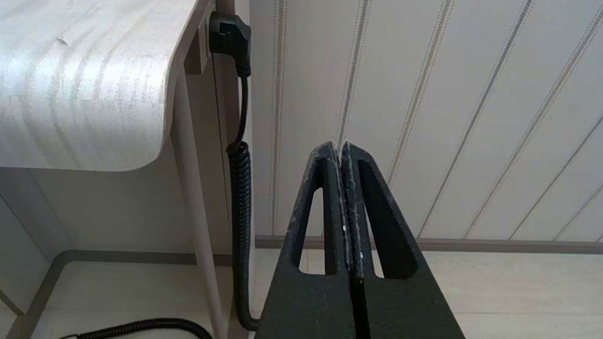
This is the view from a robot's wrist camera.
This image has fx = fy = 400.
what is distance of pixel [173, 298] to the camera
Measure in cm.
Estimated at 94.3 cm.

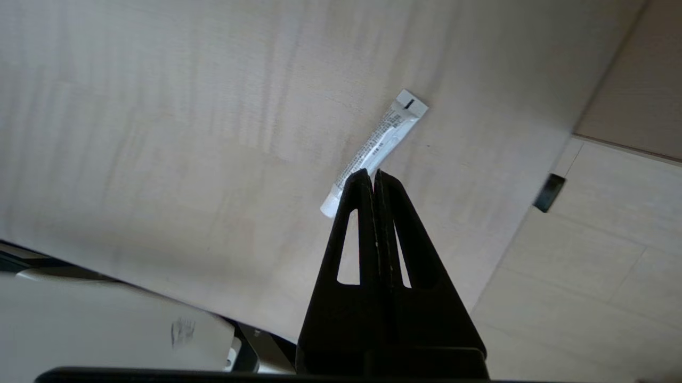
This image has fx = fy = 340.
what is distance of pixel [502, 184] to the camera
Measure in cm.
Estimated at 18.1 cm.

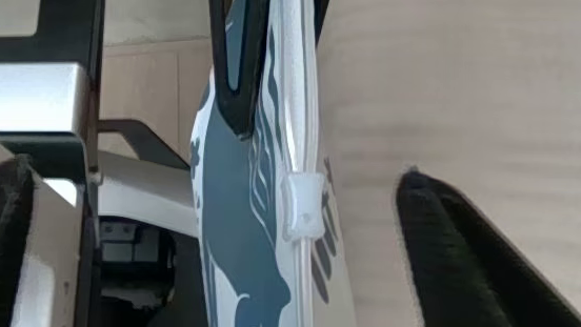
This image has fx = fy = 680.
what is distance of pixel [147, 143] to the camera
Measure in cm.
Estimated at 94.2 cm.

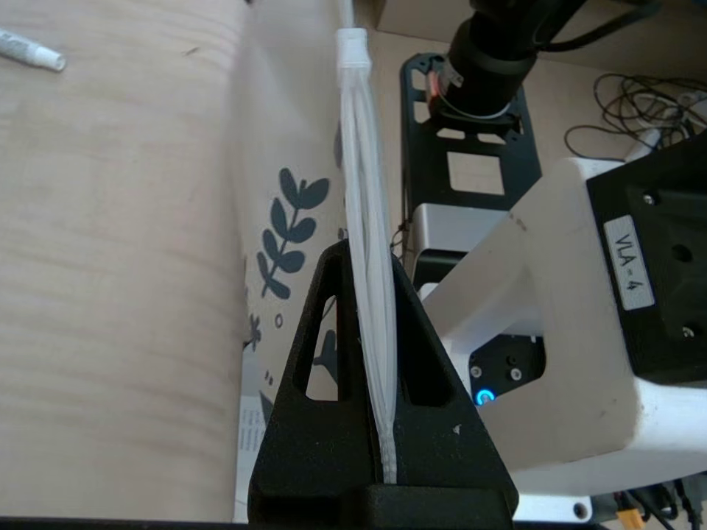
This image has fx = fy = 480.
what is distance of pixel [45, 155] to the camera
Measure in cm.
Estimated at 24.8 cm.

